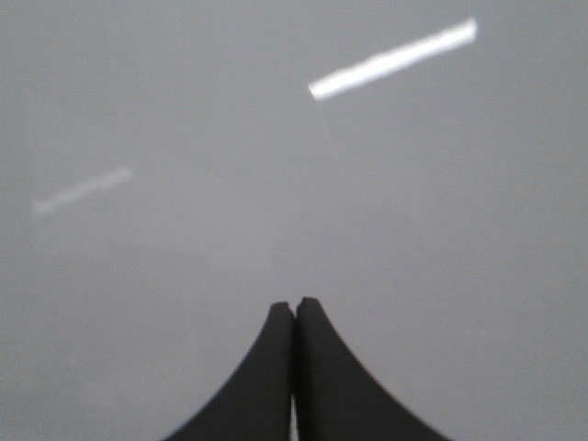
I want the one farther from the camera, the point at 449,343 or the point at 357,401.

The point at 449,343

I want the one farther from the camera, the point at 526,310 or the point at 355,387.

The point at 526,310

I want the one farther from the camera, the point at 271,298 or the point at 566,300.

The point at 271,298

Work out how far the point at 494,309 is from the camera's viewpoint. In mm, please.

270 millimeters

